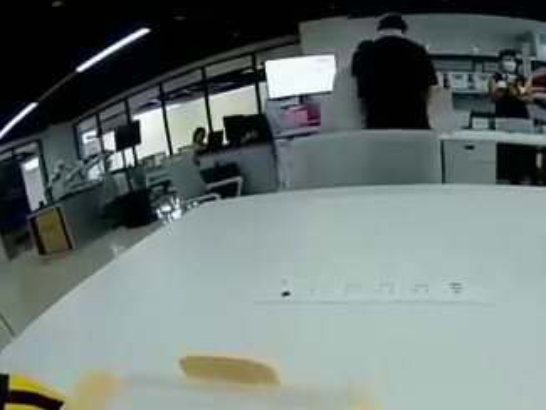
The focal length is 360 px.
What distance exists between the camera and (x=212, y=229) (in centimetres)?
83.2

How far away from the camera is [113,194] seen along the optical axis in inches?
181.78

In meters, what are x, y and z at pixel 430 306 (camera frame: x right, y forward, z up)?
(0.170, 0.342, -0.107)

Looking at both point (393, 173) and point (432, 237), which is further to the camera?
point (393, 173)

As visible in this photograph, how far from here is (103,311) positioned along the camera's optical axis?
50.7 centimetres

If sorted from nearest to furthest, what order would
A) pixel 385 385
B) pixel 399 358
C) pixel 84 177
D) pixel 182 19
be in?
pixel 385 385, pixel 399 358, pixel 182 19, pixel 84 177

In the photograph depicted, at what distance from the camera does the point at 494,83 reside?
291.9 cm

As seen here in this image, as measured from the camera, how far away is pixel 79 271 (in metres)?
3.023

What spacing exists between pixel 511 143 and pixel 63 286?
3.812 m

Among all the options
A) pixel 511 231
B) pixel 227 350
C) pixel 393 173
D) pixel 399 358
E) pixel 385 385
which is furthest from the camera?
pixel 393 173

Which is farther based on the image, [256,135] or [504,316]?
[256,135]

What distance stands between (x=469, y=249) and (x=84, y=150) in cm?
604.6

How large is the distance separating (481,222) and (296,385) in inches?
19.26

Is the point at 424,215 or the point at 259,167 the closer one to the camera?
the point at 424,215

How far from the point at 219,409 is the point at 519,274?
0.393 m

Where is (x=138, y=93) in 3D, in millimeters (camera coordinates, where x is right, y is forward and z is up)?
(-2108, 5014, 1795)

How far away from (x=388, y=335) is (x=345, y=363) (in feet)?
0.189

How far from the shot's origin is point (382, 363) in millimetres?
274

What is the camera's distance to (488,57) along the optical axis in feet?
11.653

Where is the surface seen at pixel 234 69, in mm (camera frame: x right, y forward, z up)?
(-599, 4650, 1890)

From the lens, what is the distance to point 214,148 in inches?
159.19

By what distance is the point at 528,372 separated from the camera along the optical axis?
210mm

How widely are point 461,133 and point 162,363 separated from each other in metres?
2.776
